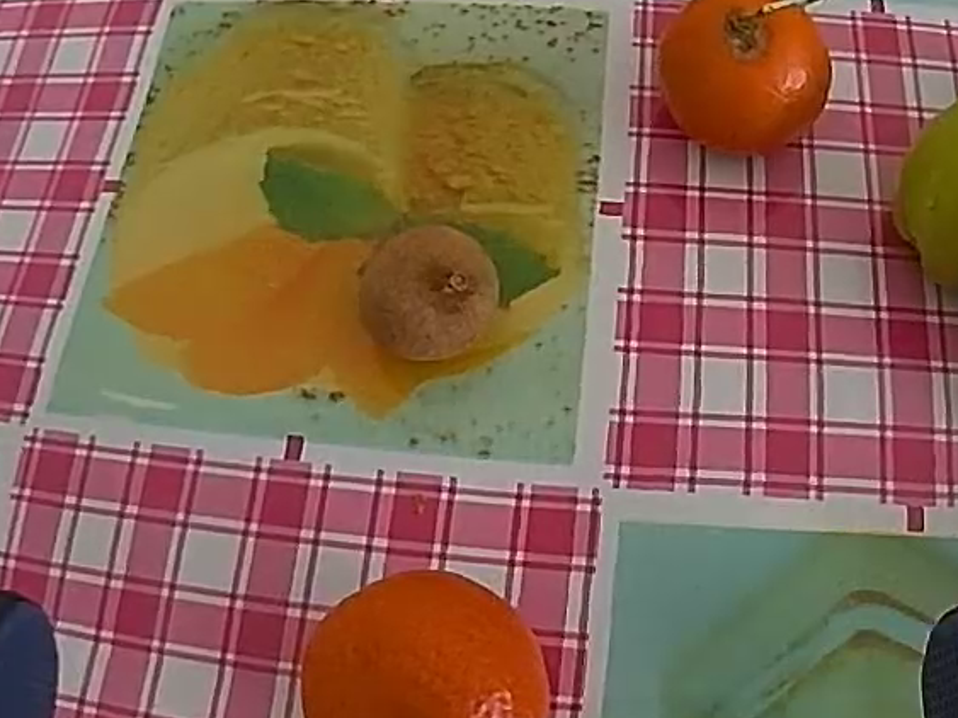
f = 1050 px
For a two-finger grasp, how wide is the kiwi at (429,286), in inches? Just the number.
=> 1.0
between the big orange at (421,679) and the kiwi at (429,286) which is further from camera
=> kiwi
